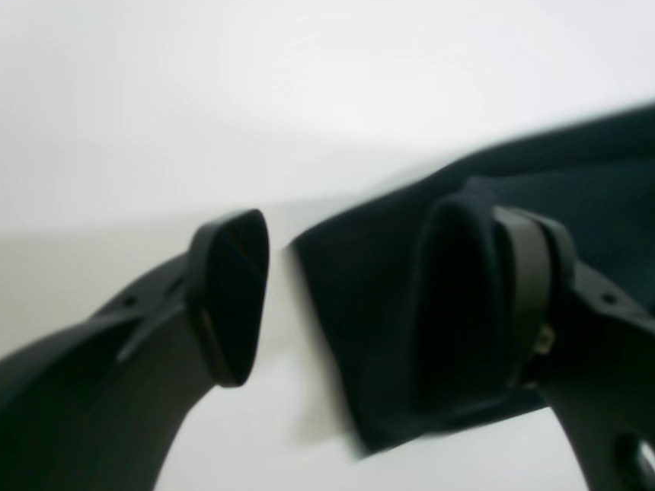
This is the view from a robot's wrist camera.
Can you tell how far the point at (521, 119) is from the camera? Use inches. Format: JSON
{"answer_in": 7.3}
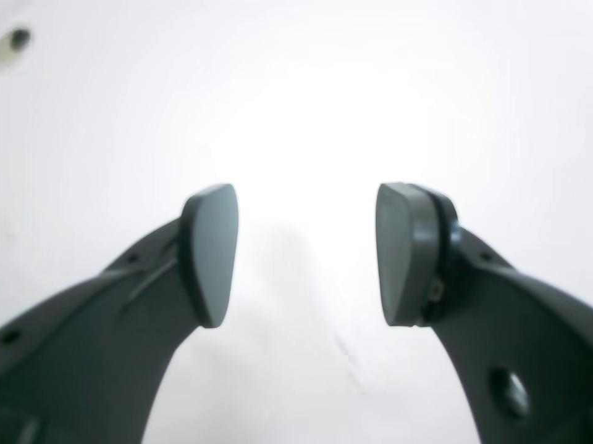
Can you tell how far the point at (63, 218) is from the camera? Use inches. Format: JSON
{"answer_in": 11.2}
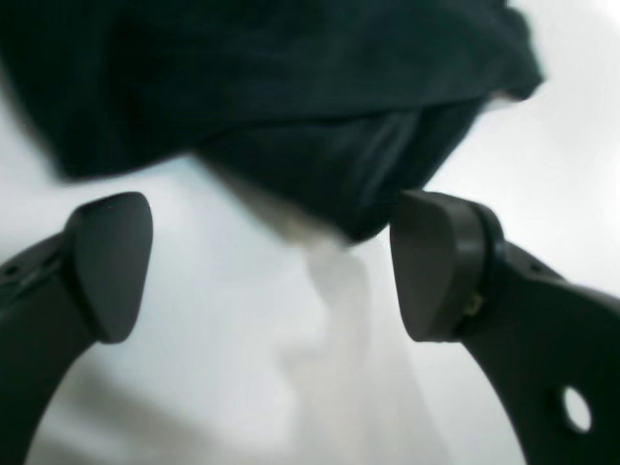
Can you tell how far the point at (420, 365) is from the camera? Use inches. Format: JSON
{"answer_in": 5.2}
